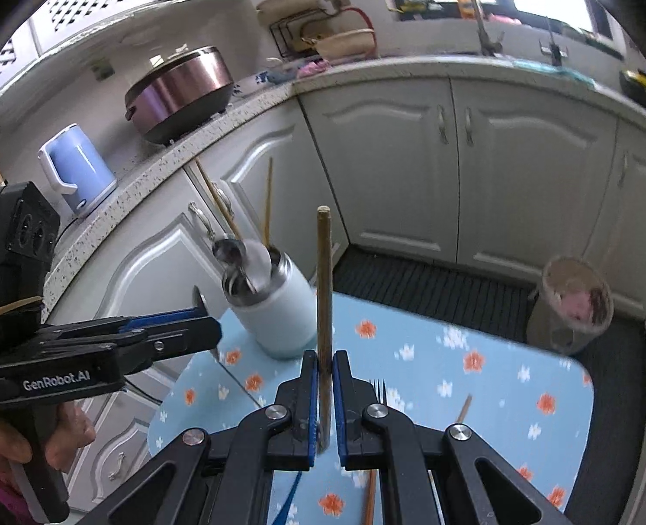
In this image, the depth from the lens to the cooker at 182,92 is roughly 49.0 centimetres.
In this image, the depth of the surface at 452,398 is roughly 24.6 centimetres.
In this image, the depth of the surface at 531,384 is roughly 21.8 centimetres.
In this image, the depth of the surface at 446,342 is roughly 29.7 centimetres.
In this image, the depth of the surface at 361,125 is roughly 71.2 centimetres.
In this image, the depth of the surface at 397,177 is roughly 79.1 centimetres.
